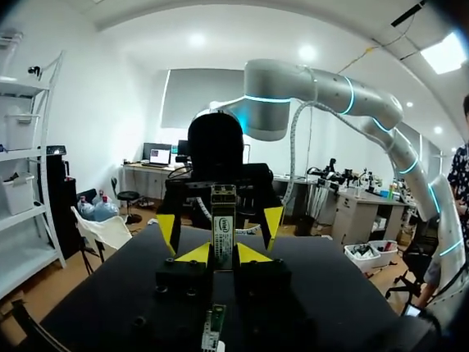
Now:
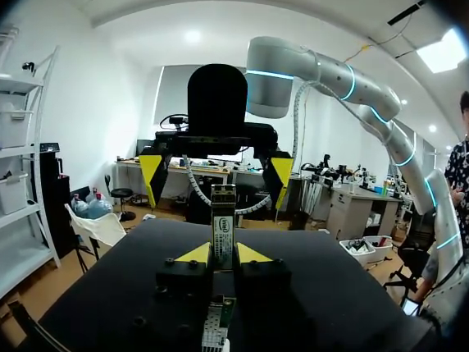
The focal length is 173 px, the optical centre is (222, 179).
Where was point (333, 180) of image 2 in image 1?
[339, 185]
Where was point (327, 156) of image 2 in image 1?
[333, 160]
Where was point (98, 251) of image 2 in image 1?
[104, 253]
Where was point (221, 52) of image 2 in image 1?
[226, 56]
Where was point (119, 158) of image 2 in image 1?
[125, 161]
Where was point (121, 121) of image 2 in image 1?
[128, 125]
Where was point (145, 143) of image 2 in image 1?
[152, 146]
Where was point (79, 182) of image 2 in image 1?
[85, 184]
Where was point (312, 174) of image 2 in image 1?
[318, 178]
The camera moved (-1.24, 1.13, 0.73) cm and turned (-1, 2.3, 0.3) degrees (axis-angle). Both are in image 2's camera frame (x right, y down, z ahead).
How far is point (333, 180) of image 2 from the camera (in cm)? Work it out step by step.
Same point in image 1: (339, 185)
Lens distortion: too large to triangulate
Estimated depth ~ 177.6 cm
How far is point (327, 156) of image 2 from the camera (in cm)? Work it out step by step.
Same point in image 1: (333, 160)
Lens distortion: too large to triangulate
Estimated depth ~ 193.2 cm
